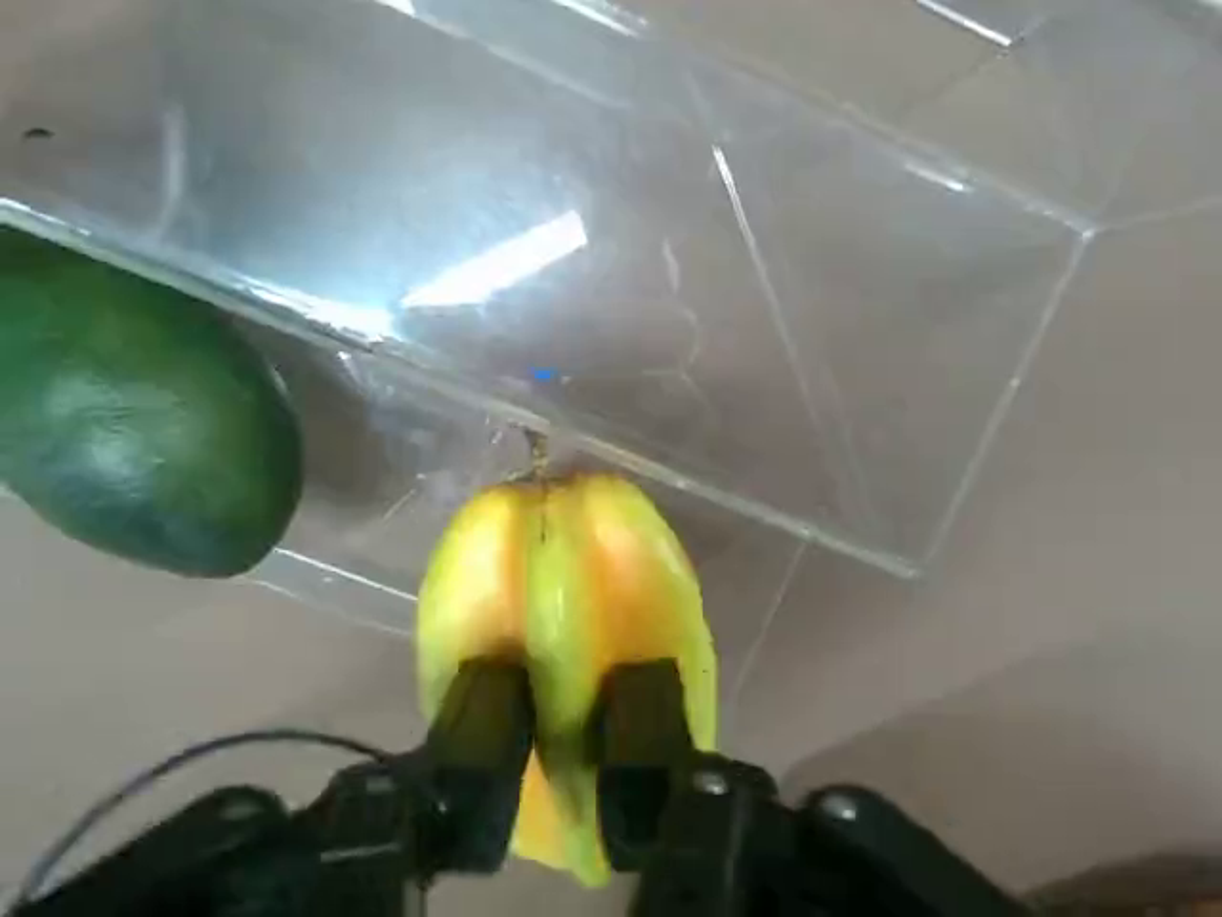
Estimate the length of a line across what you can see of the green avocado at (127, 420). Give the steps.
Actual span ~ 5.7 cm
Edge pixels: (82, 540), (177, 292)
Span in pixels = sqrt((177 - 82)**2 + (540 - 292)**2) = 266 px
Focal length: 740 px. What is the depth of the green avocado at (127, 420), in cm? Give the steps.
Distance = focal length * actual span / span in pixels = 740 * 5.7 / 266 = 15.9 cm
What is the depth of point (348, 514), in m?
0.239
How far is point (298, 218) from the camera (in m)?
0.221
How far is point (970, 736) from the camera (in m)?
0.268
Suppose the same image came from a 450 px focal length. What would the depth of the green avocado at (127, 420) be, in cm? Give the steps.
Distance = focal length * actual span / span in pixels = 450 * 5.7 / 266 = 9.6 cm
